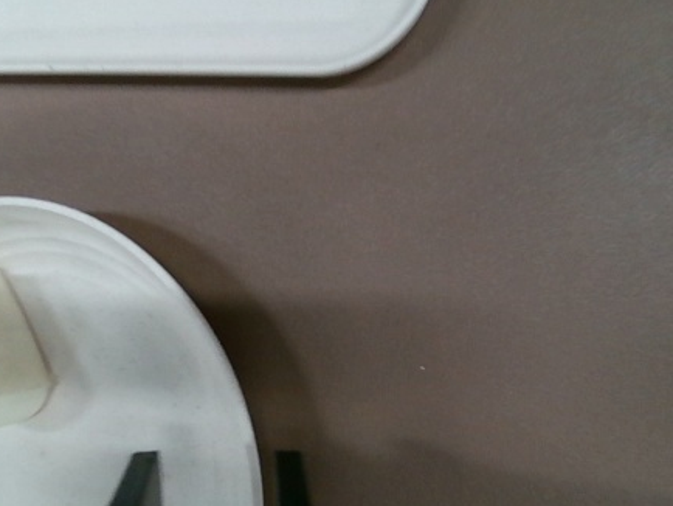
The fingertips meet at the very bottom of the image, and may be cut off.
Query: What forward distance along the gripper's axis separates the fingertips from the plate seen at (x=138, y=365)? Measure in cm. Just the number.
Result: 4.1
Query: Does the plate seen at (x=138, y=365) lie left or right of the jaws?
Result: left
